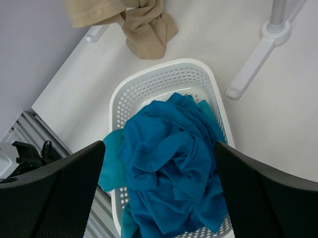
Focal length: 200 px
Would moving the gripper 0.6 metres in its pointing direction leave it still before the basket at [149, 80]? Return JSON.
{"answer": false}

How far apart sideways are the gripper tips and the basket at [149, 80], and in what direction? (Unit: meters) Return JSON. Positive means right.
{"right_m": -0.026}

